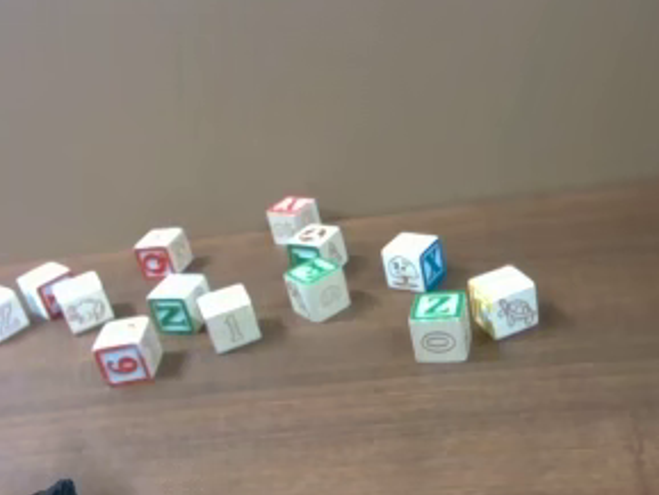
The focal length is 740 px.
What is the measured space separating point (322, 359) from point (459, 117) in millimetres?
244

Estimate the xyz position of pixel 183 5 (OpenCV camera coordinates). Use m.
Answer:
(-0.107, -0.183, 0.586)

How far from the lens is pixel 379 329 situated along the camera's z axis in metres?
0.477

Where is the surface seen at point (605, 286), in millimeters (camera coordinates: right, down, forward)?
(180, 25, 460)

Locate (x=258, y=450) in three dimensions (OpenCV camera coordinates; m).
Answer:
(-0.035, 0.107, 0.397)

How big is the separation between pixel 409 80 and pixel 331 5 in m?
0.081

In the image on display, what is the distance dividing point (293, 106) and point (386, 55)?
8.7 centimetres

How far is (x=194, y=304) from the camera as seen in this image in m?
0.520

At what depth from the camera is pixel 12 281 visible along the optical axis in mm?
681

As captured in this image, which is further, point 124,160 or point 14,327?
point 124,160

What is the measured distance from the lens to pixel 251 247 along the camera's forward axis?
0.632 meters

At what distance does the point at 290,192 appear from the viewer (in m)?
0.647

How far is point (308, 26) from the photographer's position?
57.8 cm

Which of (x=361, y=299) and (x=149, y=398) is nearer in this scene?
(x=149, y=398)

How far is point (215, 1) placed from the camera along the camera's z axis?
1.902 ft

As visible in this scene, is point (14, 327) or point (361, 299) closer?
point (361, 299)

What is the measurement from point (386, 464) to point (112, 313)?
11.31 inches

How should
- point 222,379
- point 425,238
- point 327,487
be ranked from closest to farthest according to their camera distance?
1. point 327,487
2. point 222,379
3. point 425,238

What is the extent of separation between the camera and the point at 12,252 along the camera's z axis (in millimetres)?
714

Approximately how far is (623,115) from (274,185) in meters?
0.296

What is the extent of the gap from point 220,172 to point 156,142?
0.056 meters

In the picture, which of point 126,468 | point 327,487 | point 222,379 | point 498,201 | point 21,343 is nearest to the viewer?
point 327,487

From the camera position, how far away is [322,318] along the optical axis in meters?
0.504
